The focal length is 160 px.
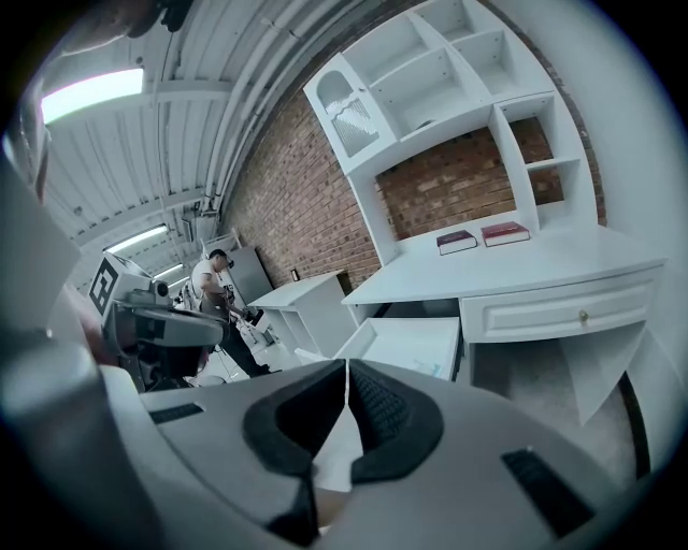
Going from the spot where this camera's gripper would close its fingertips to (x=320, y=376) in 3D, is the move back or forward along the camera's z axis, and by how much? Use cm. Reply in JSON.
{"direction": "back", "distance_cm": 2.4}

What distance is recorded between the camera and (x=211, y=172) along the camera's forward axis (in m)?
1.55

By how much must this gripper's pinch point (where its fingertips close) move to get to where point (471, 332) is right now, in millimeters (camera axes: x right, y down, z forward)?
(332, 90, 251)

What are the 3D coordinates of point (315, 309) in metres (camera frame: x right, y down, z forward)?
(-0.235, 0.238, 1.196)

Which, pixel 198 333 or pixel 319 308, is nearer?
pixel 198 333

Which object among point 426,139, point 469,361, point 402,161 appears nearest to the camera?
point 469,361

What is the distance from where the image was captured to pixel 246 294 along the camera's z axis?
85.46 inches

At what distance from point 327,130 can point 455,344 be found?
1.05 m

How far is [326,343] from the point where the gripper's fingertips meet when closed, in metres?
1.21

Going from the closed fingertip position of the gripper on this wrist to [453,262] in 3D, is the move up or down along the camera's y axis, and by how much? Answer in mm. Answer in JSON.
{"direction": "up", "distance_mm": 108}

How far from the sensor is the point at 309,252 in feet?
5.47

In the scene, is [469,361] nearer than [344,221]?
Yes

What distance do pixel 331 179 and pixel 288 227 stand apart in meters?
0.78

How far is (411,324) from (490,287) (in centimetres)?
29.3

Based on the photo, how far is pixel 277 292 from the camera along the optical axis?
172.8 cm

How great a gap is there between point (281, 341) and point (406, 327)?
1630 mm

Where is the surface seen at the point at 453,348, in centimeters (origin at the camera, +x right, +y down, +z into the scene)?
(25.8, 17.2, 34.1)

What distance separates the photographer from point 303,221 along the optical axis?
5.020 ft

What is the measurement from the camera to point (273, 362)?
176.4cm

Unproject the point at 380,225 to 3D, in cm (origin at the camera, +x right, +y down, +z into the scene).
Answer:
(18.4, -29.7, 88.3)

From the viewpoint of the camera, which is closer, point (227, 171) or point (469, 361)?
point (469, 361)

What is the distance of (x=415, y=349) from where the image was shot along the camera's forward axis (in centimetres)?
49.2

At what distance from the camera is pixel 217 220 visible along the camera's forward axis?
2.97m

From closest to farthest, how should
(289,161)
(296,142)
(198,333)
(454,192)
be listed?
(198,333), (454,192), (296,142), (289,161)

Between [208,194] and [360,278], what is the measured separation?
2728 mm

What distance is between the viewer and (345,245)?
4.421ft

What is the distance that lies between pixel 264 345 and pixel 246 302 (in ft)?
2.36
